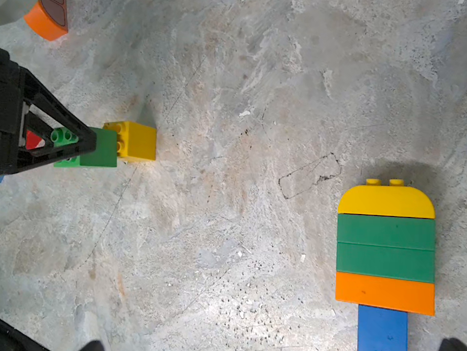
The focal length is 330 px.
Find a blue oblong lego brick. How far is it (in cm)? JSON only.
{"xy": [383, 325], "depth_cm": 22.4}
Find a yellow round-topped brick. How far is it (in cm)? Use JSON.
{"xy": [373, 198], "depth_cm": 23.3}
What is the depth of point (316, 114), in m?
0.286
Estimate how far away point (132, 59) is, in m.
0.369
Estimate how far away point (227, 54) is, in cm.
32.4
